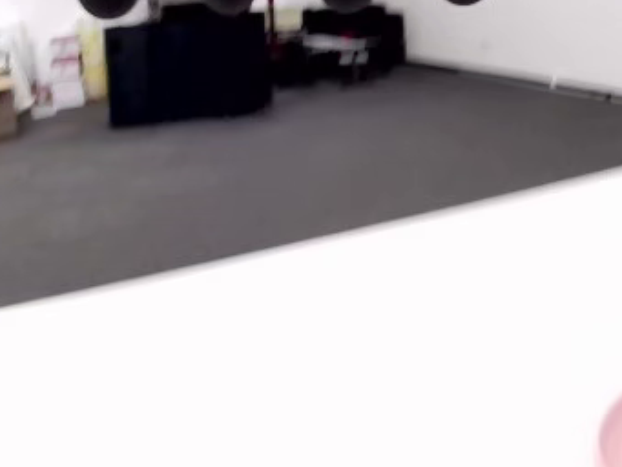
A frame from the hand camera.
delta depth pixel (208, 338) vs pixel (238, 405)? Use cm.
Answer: Depth difference is 9.3 cm.
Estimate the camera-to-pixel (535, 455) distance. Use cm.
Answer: Estimated at 37.7 cm.
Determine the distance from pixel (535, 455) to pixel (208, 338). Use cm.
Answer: Straight line: 26.5 cm.
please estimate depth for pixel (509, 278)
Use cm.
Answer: Close to 61.0 cm.
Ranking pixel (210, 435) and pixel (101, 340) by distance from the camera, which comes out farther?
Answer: Pixel (101, 340), it's more distant.
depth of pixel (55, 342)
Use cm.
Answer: That's 56.5 cm.
